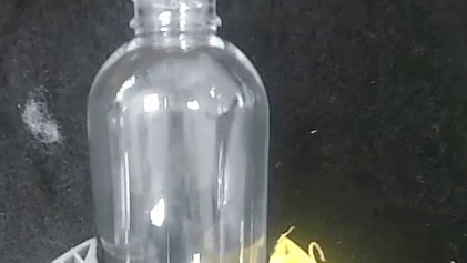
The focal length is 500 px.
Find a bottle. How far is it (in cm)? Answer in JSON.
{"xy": [179, 107], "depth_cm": 10.5}
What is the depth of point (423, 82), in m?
0.14
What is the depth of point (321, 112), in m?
0.14
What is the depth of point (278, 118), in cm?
14.3
